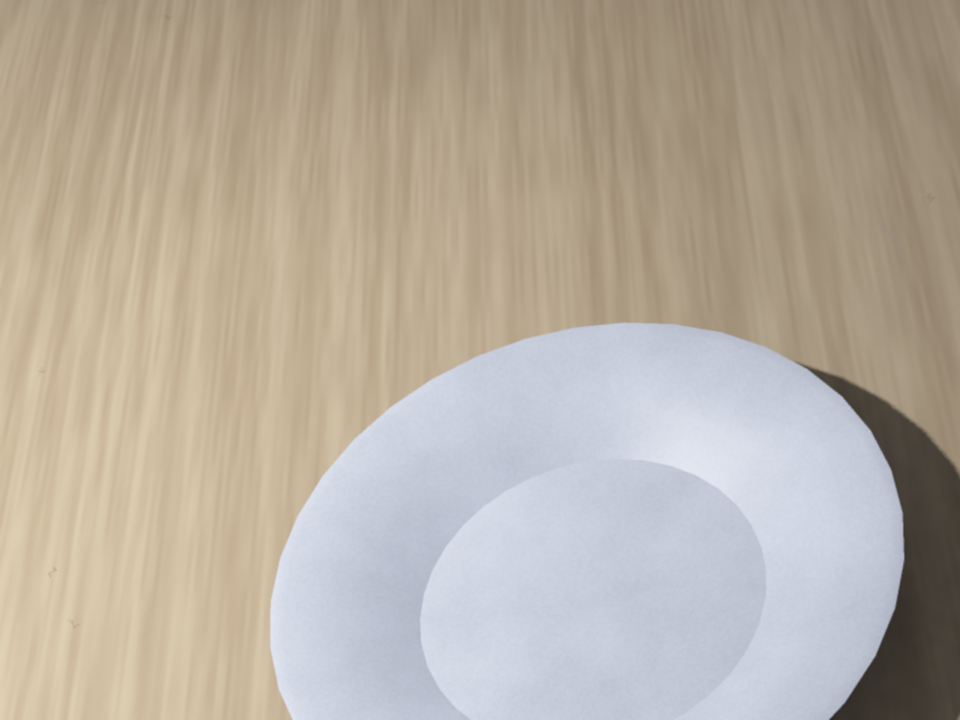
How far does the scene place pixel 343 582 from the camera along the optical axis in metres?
0.494

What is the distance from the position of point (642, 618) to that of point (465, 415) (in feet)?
0.246

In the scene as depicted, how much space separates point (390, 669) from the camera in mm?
478

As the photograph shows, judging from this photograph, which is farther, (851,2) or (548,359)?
(851,2)

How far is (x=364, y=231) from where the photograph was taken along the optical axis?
0.598 meters

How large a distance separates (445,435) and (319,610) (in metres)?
0.057

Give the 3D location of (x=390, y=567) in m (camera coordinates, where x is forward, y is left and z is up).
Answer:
(0.499, 0.021, -0.050)

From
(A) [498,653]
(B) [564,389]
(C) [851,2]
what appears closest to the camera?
(A) [498,653]

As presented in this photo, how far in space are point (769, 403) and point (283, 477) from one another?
129 mm

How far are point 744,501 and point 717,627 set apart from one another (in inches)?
1.39

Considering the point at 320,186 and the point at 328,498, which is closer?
the point at 328,498

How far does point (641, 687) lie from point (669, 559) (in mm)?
35

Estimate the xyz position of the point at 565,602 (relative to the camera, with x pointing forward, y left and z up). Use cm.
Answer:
(48.4, -2.0, -5.6)

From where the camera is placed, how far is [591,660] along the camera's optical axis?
47.1cm

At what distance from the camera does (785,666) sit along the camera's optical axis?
0.448 meters

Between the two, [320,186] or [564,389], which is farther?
[320,186]

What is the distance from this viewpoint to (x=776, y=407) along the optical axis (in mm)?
494

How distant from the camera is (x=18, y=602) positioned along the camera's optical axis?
0.534m

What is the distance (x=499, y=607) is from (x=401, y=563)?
0.091 feet

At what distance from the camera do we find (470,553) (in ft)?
1.645

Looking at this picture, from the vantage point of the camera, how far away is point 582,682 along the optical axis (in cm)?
46.8

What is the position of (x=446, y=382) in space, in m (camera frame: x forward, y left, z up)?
(0.523, 0.008, -0.006)

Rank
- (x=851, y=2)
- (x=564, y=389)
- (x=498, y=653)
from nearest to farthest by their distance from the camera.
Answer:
(x=498, y=653) < (x=564, y=389) < (x=851, y=2)
